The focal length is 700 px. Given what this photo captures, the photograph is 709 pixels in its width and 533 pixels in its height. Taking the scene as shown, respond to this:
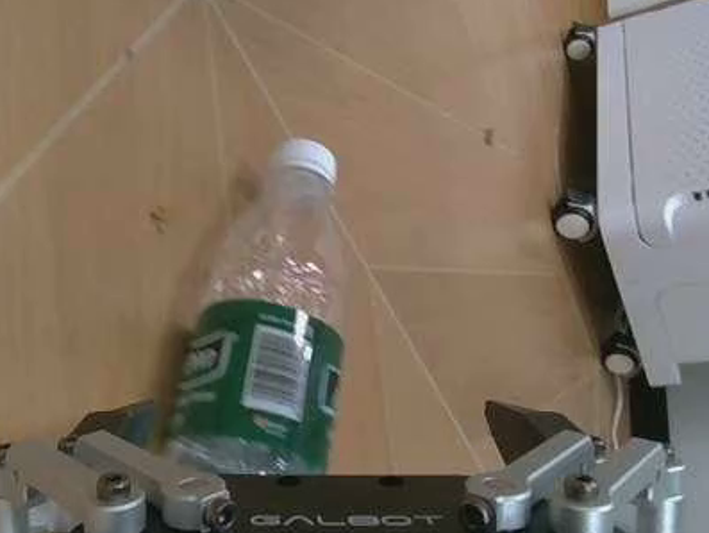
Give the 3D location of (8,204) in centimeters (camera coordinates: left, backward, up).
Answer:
(11.6, -22.3, 2.1)

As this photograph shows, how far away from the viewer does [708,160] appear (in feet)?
2.943

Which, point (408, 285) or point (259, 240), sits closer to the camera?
point (259, 240)

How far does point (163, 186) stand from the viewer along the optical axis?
0.955 feet

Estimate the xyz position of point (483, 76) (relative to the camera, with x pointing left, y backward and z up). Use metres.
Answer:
(-0.137, -0.763, 0.205)

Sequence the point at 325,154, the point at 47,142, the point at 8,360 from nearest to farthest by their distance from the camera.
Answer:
the point at 8,360
the point at 47,142
the point at 325,154

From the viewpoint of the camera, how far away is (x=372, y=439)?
41.3cm

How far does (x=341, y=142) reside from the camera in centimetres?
44.5

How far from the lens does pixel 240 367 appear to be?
25.0 cm

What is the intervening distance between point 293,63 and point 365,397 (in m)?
0.201

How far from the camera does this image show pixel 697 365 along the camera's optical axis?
1.268m

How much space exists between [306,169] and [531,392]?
490 mm

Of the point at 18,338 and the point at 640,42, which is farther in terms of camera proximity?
the point at 640,42

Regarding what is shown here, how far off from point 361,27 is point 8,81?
317 mm

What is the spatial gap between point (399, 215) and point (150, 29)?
0.248 metres

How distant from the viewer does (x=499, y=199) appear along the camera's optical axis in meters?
0.743

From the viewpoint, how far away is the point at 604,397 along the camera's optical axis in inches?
42.32

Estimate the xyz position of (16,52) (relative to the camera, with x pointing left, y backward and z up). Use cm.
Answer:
(11.9, -23.5, 7.5)

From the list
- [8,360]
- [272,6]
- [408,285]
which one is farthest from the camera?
[408,285]

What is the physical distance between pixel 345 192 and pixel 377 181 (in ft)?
0.173

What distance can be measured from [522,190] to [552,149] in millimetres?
236

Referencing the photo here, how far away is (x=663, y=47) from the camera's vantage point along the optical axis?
112.8cm
